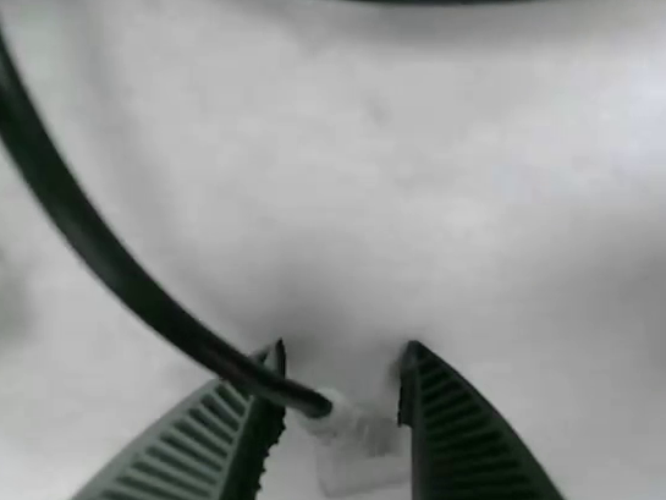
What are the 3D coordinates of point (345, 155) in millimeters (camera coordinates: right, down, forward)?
(2, -17, 101)

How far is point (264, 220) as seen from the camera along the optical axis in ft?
0.354

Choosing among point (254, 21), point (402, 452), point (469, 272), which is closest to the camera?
point (254, 21)

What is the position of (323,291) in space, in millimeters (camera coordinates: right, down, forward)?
(-2, 9, 116)

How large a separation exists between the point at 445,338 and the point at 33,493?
123mm

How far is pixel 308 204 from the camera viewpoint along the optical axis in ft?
0.348

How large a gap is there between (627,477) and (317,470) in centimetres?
7.9

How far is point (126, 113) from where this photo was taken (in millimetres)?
98

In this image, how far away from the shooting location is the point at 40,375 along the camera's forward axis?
0.129m

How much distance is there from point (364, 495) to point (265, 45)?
0.381 ft

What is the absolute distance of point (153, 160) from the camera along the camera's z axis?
10.2cm

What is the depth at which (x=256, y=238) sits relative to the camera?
0.110 metres

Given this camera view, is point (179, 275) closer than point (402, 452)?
Yes

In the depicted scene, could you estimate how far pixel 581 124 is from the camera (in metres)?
0.099

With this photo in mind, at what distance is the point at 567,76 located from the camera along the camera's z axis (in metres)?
0.095

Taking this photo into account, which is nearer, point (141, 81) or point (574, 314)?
point (141, 81)

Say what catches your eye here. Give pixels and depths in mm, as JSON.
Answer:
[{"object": "white plug", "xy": [353, 446], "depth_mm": 137}, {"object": "tabletop", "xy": [475, 188], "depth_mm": 105}]
